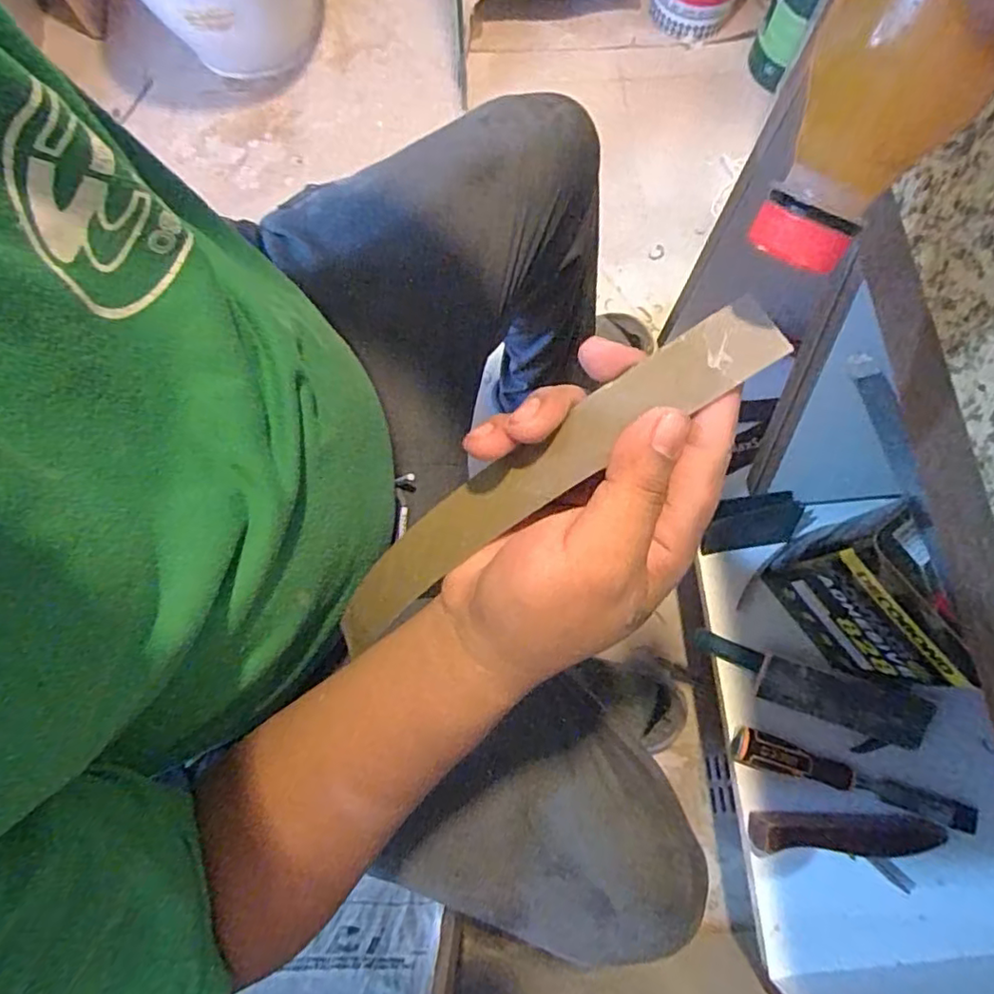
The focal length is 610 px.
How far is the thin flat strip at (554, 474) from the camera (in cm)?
25.9
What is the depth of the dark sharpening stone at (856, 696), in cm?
69.6
